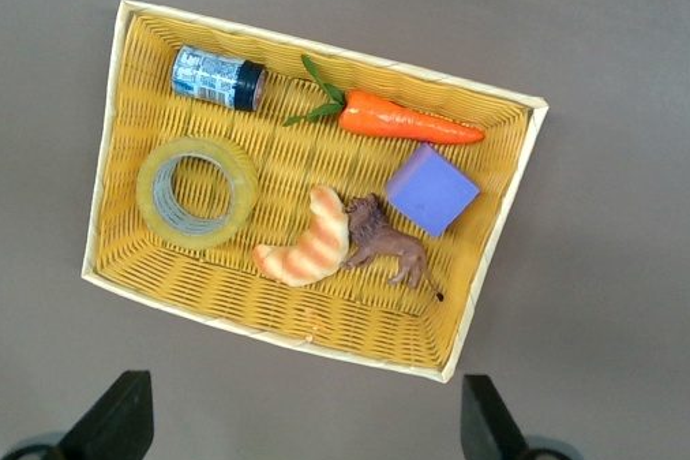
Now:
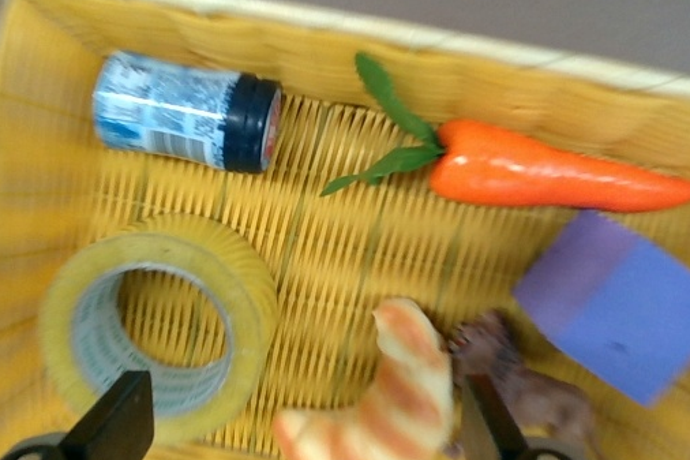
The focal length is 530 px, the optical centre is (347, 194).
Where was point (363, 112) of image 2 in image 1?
[309, 83]
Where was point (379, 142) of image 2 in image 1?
[317, 99]
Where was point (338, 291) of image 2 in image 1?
[292, 180]
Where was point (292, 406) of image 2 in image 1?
[264, 243]
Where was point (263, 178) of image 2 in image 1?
[254, 115]
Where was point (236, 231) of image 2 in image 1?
[238, 144]
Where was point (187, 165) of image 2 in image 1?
[214, 106]
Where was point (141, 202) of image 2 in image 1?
[187, 125]
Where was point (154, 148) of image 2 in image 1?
[199, 95]
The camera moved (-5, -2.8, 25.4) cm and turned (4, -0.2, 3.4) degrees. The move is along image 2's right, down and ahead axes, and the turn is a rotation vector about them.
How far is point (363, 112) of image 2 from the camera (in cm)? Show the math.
Same point in image 1: (309, 83)
Lens distortion: small
Without the rotation = (309, 83) rotated by (-4, 0.2, -3.4) degrees = (306, 123)
Disparity in x = 306 - 363 = -57 px
Pixels from centre = 306 - 347 = -41 px
Depth = (focal length * move right - pixels from centre * move ahead) / disparity = (530 * (-5) - (-41) * 25.4) / (-57) = (-2650 - (-1041.4)) / (-57) = -1608.6 / (-57) = 28.2 cm
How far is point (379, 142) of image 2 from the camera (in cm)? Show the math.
Same point in image 1: (317, 99)
Lens distortion: small
Without the rotation = (317, 99) rotated by (-4, 0.2, -3.4) degrees = (315, 139)
Disparity in x = 315 - 379 = -64 px
Pixels from centre = 315 - 347 = -32 px
Depth = (focal length * move right - pixels from centre * move ahead) / disparity = (530 * (-5) - (-32) * 25.4) / (-64) = (-2650 - (-812.8)) / (-64) = -1837.2 / (-64) = 28.7 cm
